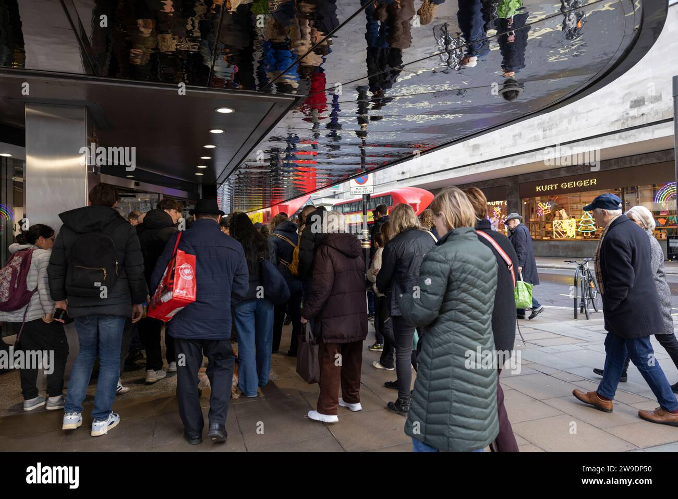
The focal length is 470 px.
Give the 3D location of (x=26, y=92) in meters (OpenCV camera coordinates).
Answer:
(-3.36, -1.69, 5.08)

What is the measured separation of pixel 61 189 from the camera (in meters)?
5.43

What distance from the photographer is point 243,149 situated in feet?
29.6

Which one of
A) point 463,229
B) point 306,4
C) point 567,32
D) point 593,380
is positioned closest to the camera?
point 463,229

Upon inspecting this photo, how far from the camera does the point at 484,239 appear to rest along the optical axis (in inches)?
118

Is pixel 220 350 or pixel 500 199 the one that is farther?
pixel 500 199

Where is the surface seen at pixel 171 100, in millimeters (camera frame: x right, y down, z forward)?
(-2021, -1803, 5711)

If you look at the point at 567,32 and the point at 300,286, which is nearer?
the point at 567,32

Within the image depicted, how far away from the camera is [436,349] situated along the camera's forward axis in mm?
2545

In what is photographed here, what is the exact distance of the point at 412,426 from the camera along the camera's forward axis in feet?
8.43

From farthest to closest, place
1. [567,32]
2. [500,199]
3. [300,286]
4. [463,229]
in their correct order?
1. [500,199]
2. [300,286]
3. [567,32]
4. [463,229]

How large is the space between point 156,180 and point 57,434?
8.77 meters

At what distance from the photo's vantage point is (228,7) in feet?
12.0

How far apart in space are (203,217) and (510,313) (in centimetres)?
254

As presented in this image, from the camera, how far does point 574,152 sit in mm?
21250

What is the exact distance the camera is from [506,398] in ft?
15.6

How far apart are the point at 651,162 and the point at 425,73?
2069 centimetres

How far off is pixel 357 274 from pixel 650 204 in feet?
75.9

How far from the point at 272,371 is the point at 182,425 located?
1814 mm

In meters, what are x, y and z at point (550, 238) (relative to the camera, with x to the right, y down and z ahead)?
(12.39, -0.64, 27.67)

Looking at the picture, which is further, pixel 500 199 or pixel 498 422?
pixel 500 199

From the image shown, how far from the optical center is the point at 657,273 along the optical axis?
4.64 meters

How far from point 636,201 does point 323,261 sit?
23542 mm
